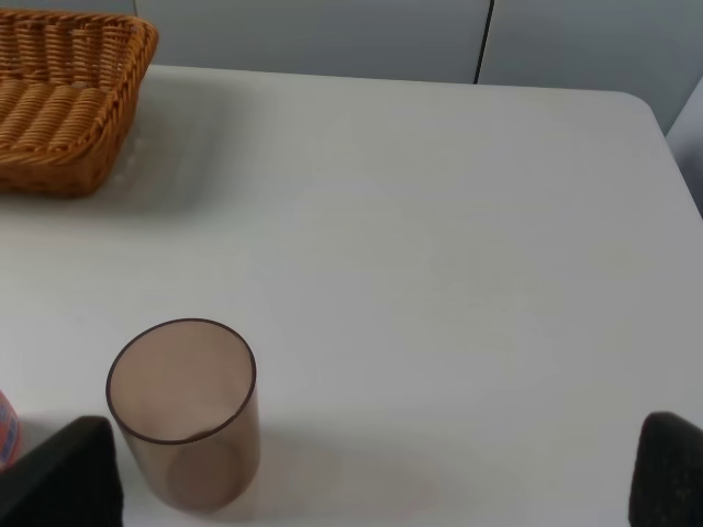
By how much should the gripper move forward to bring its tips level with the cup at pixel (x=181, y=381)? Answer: approximately 212 mm
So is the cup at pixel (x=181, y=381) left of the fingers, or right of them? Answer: left
